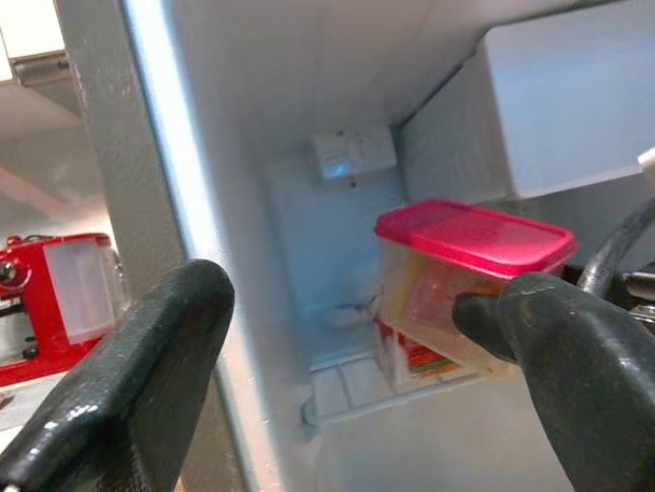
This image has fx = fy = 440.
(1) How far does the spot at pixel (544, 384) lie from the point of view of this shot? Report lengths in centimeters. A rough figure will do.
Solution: The spot at pixel (544, 384) sits about 8 centimeters away.
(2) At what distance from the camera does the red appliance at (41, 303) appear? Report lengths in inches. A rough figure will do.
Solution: Estimated at 32 inches.
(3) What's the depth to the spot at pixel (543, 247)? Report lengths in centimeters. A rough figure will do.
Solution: Close to 19 centimeters.
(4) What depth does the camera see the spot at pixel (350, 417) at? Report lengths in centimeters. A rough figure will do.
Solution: Roughly 28 centimeters.
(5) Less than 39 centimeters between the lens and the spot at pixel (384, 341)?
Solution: yep
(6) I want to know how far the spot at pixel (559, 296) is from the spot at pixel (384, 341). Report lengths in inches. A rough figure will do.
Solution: Straight line: 9 inches.
